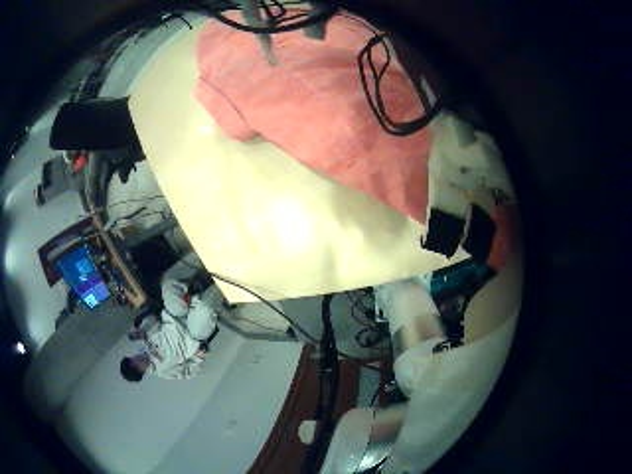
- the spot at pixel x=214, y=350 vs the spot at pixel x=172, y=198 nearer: The spot at pixel x=172, y=198
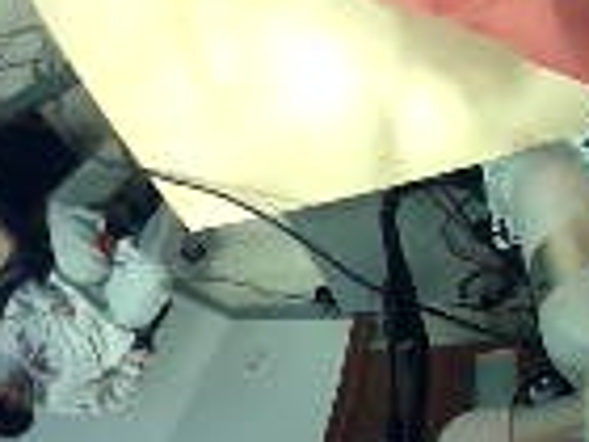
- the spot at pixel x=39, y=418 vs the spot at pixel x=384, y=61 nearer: The spot at pixel x=384, y=61
